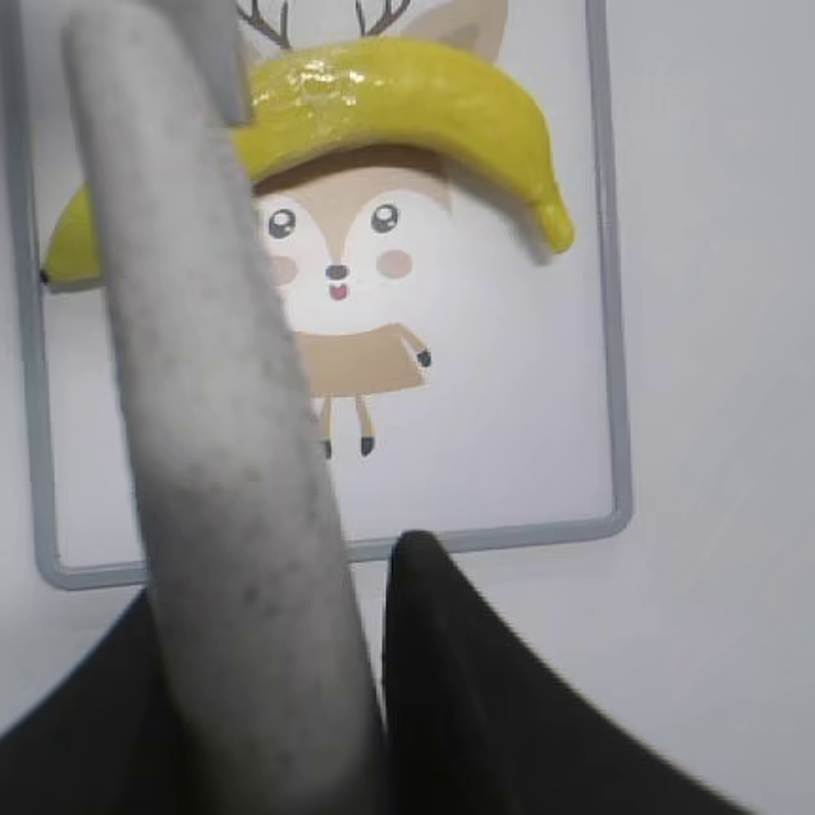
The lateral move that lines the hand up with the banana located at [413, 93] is 1.6 inches right.
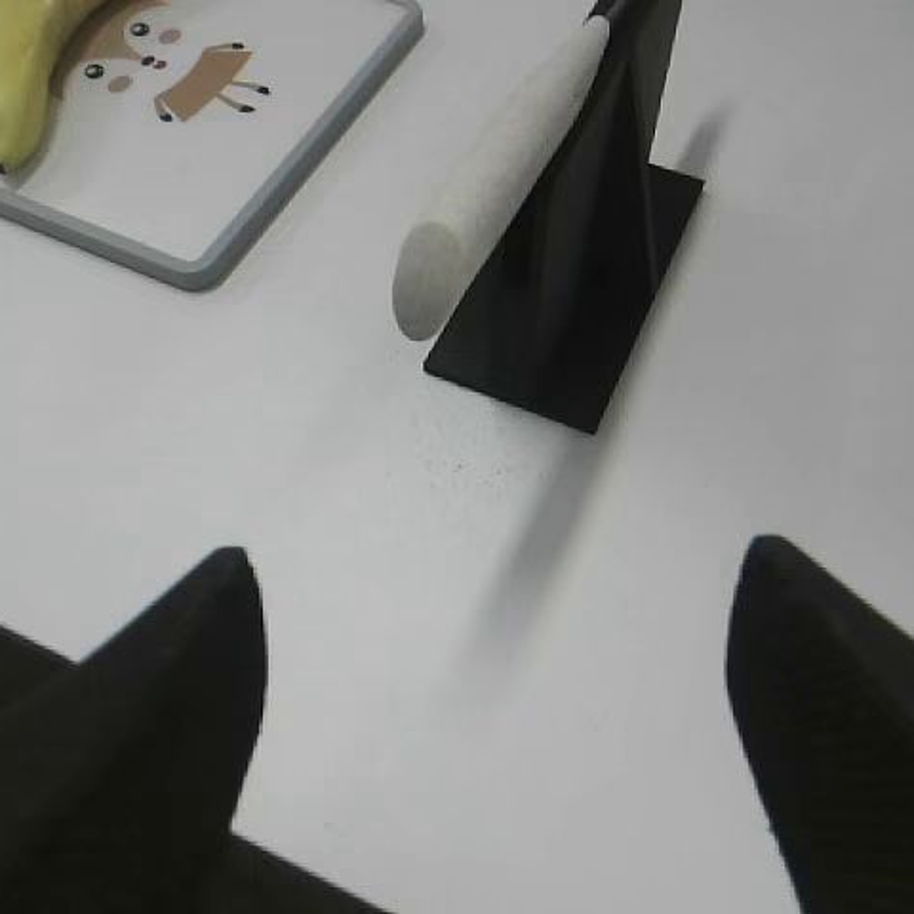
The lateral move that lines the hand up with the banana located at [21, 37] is 8.5 inches left.
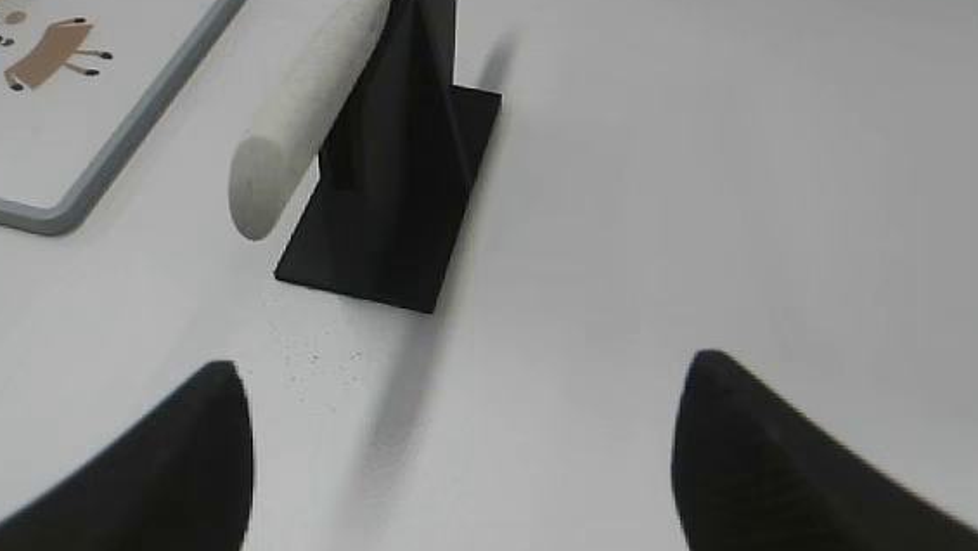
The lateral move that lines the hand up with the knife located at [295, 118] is 2.0 inches left.
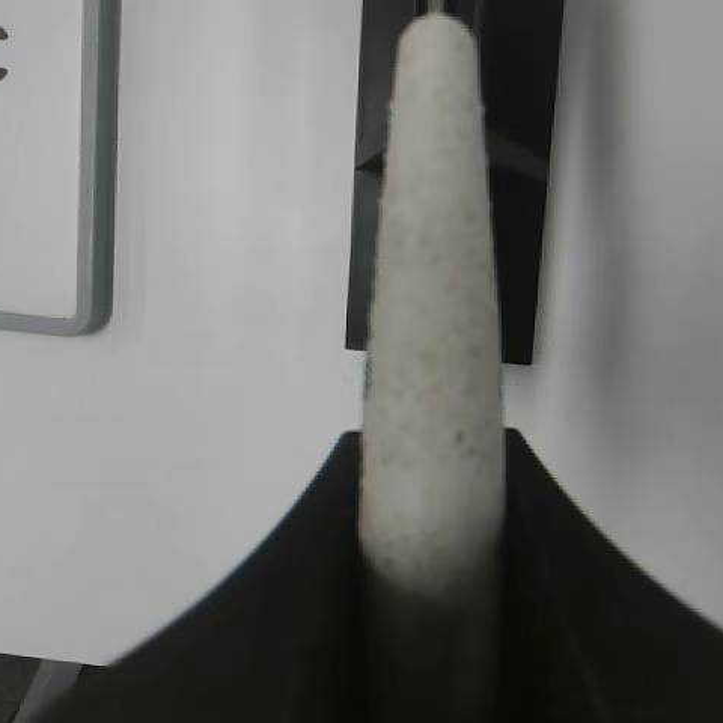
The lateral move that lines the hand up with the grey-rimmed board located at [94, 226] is 5.3 inches left.
